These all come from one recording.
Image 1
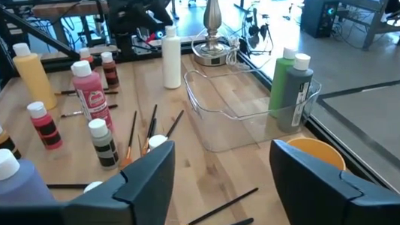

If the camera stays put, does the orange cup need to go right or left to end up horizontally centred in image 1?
Left.
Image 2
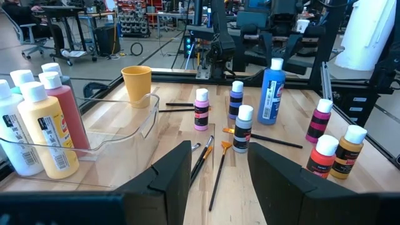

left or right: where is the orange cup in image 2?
Left.
